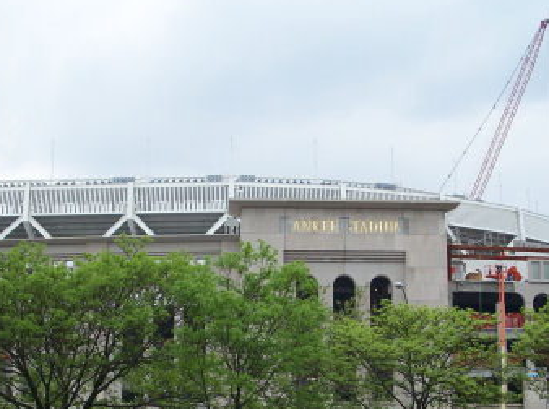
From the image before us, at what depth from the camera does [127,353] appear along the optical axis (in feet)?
116

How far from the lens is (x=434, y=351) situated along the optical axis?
144 feet

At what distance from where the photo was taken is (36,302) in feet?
115

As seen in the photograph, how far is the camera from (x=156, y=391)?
36364 millimetres

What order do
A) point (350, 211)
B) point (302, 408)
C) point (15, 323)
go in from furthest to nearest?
point (350, 211)
point (302, 408)
point (15, 323)

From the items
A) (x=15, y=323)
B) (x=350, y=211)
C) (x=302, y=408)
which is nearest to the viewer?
(x=15, y=323)

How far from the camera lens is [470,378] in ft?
148

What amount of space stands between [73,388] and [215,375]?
5.73m

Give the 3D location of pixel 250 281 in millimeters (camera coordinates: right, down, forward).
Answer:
(-963, 3156, 39813)

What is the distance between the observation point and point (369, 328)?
46693mm

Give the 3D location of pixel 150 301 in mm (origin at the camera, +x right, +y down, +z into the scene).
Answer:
(-4623, 3595, 36067)

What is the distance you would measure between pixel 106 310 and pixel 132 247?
186 inches

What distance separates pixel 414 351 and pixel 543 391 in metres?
6.18

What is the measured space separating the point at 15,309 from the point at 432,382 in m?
18.8

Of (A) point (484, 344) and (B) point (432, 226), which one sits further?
(B) point (432, 226)

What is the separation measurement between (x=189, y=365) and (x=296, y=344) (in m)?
5.58

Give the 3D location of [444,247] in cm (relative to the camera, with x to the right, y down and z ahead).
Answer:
(1262, 323, 7325)

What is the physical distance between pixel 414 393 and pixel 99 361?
15213 millimetres

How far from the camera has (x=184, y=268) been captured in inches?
1452

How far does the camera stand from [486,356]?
46.1m

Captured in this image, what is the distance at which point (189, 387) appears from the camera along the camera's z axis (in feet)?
119

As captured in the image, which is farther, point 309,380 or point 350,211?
point 350,211
